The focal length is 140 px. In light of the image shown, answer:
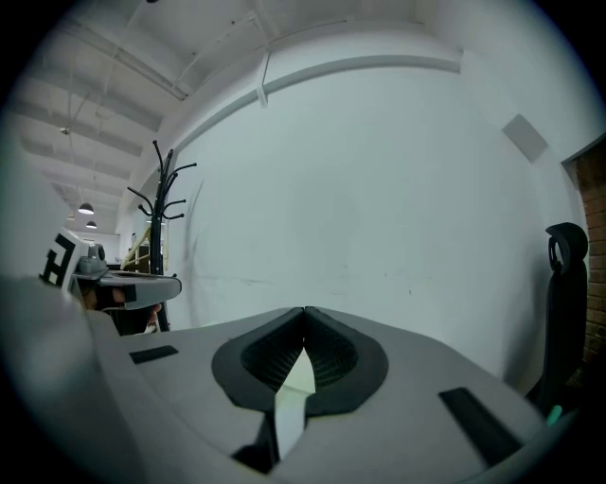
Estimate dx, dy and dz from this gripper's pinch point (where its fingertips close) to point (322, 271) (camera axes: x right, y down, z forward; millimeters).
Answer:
(74, 62, 366)

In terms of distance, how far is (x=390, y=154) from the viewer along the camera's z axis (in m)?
0.424

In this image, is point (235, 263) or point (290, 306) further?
point (235, 263)

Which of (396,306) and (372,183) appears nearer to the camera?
(396,306)

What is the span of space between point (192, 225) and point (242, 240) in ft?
1.519

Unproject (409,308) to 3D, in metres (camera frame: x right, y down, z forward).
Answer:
(0.337, 0.224, 0.363)

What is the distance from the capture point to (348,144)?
0.480 meters

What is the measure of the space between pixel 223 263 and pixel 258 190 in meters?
0.380

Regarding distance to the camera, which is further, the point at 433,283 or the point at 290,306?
the point at 290,306

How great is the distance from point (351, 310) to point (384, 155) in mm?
551

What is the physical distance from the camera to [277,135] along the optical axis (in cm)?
60.2

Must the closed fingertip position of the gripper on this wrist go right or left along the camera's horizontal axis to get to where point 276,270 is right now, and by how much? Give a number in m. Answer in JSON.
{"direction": "left", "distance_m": 0.094}

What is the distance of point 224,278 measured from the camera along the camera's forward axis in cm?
62.3

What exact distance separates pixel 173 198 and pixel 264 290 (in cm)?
113.5

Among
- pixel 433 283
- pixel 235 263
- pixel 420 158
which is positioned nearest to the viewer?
pixel 433 283

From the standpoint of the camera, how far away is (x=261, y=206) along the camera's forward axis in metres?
0.586

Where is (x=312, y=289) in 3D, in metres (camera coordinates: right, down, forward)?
(0.036, 0.180, 0.477)

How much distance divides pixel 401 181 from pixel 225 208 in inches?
30.14

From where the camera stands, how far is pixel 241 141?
0.691m

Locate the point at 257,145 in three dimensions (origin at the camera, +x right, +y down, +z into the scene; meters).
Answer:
(-0.233, -0.477, 0.642)

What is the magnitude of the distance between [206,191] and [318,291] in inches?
32.66

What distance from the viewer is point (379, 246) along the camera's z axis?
41.8 cm

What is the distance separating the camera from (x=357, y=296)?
42.5 cm

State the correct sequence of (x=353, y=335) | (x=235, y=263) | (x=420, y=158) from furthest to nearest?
(x=235, y=263) → (x=420, y=158) → (x=353, y=335)

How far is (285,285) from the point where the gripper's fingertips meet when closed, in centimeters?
42.8

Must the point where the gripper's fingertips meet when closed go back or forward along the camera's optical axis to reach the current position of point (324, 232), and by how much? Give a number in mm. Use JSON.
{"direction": "forward", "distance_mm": 377}

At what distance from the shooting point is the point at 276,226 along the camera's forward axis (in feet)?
1.804
